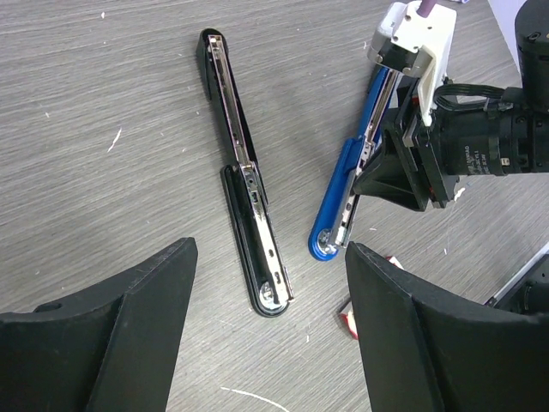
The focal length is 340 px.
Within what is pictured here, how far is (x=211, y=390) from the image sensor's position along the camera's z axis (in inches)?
11.97

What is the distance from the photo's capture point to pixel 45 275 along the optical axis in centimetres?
26.7

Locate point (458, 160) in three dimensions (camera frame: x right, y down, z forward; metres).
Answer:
(0.138, -0.035, 0.251)

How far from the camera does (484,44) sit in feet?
1.876

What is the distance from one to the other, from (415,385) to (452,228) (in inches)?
17.51

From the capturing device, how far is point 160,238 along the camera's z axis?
30.8 cm

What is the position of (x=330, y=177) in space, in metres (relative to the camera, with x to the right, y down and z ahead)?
(0.066, -0.035, 0.396)

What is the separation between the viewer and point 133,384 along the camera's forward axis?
0.084 m

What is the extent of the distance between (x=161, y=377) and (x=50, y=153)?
10.03 inches

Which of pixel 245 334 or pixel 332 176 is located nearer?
pixel 245 334

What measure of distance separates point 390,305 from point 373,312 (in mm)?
17

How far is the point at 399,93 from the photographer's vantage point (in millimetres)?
271

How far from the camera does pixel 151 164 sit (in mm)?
314

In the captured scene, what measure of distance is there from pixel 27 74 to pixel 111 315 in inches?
12.11

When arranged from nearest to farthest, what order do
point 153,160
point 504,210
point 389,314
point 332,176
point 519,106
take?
point 389,314
point 519,106
point 153,160
point 332,176
point 504,210

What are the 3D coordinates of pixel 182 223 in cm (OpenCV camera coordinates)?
(-8.7, 1.5, 31.8)

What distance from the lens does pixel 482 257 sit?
0.482 meters

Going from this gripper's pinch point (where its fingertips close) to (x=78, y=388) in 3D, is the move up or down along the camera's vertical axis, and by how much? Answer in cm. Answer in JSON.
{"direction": "down", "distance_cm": 1.8}

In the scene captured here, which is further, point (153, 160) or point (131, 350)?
point (153, 160)

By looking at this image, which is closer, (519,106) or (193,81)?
(519,106)

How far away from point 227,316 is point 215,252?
0.202 ft

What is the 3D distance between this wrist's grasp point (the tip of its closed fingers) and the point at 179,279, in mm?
43

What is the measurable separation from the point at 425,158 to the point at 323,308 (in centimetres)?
19.4

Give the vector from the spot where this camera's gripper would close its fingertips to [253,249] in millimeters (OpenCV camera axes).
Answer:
(-18, 24, 178)

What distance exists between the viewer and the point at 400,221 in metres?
0.429

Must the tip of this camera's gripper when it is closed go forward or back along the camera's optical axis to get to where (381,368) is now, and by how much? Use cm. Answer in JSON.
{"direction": "back", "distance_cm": 5.0}

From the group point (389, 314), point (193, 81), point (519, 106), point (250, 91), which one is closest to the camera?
point (389, 314)
